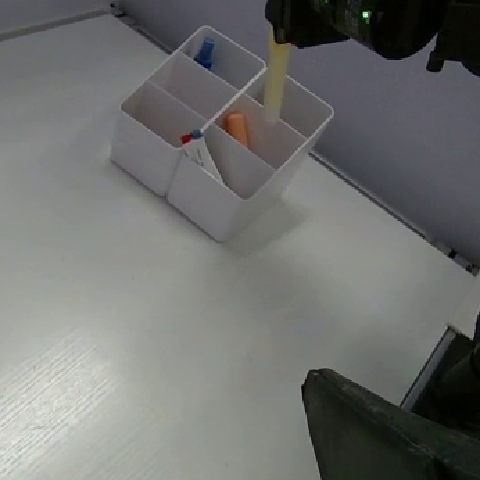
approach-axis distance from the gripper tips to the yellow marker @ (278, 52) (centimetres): 40.5
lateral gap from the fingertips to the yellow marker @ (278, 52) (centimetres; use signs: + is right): +10.9
